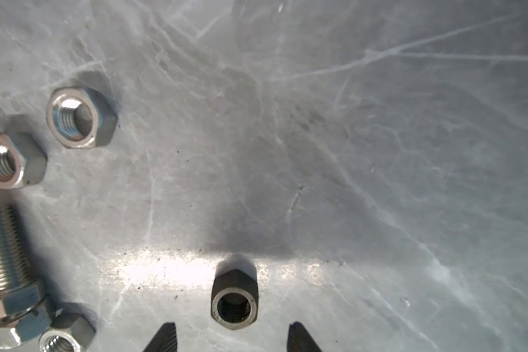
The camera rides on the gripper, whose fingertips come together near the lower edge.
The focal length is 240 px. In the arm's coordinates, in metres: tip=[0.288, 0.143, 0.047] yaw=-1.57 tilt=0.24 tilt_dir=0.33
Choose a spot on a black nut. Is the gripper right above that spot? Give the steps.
Black nut: at (233, 304)
Going straight down, the gripper lands at: (233, 299)
Error right in the picture ≈ 0.000 m
Error up in the picture ≈ -0.008 m
Picture right, in the arm's axes = (cos(yaw), sin(yaw)) = (cos(-1.57), sin(-1.57)) = (0.001, -1.000)
Picture up, in the arm's axes = (-sin(yaw), cos(yaw)) = (1.000, 0.001)
Move = error right × picture right + error up × picture up = 0.000 × (0.001, -1.000) + (-0.008) × (1.000, 0.001) = (-0.008, 0.000) m
Goal = tip + move = (0.288, 0.143) + (-0.008, 0.000) = (0.280, 0.143) m
Length of the move = √((-0.008)² + 0.000²) = 0.008 m
Lined up (within 0.02 m)? 0.008 < 0.02, so yes
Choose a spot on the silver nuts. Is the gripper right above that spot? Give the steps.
Silver nuts: at (80, 117)
Going straight down, the gripper lands at: (233, 299)
Error right in the picture ≈ -0.073 m
Error up in the picture ≈ 0.080 m
Picture right, in the arm's axes = (cos(yaw), sin(yaw)) = (cos(-1.57), sin(-1.57)) = (0.001, -1.000)
Picture up, in the arm's axes = (-sin(yaw), cos(yaw)) = (1.000, 0.001)
Move = error right × picture right + error up × picture up = -0.073 × (0.001, -1.000) + 0.080 × (1.000, 0.001) = (0.080, 0.073) m
Goal = tip + move = (0.288, 0.143) + (0.080, 0.073) = (0.368, 0.216) m
Length of the move = √(0.080² + 0.073²) = 0.108 m
Lined up (within 0.02 m)? 0.108 ≥ 0.02, so no
